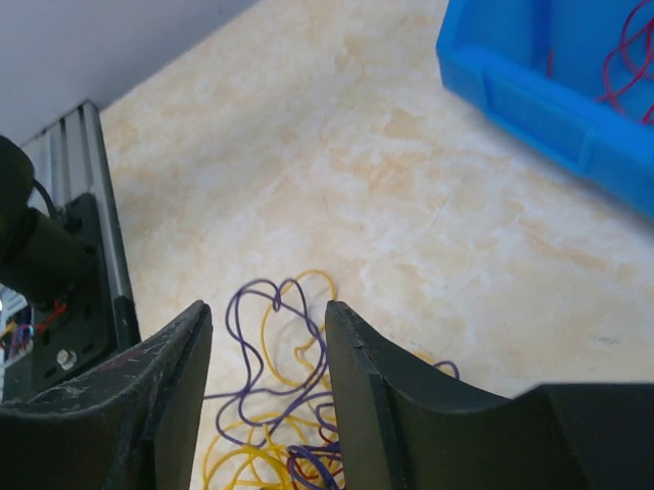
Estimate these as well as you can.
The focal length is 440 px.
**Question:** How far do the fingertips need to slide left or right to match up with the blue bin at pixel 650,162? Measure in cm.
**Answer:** right by 15 cm

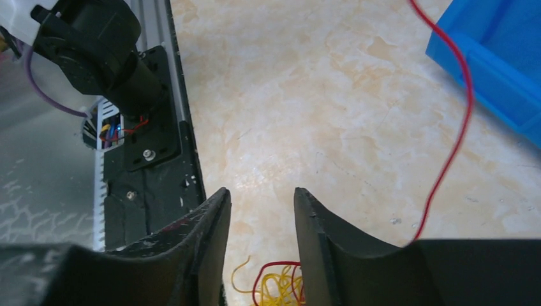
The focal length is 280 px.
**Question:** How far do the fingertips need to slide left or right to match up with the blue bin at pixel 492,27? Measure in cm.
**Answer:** right by 22 cm

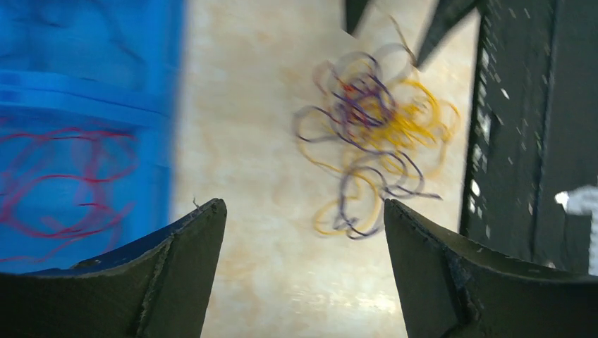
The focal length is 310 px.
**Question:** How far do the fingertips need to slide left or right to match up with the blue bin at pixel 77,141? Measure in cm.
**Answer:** left by 22 cm

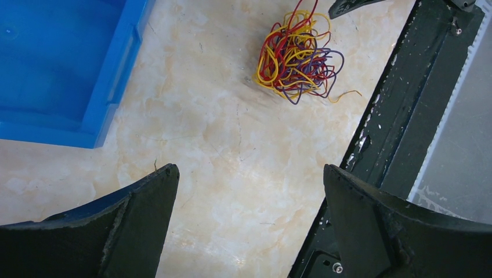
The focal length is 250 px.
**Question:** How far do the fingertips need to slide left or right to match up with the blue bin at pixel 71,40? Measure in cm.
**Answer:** left by 18 cm

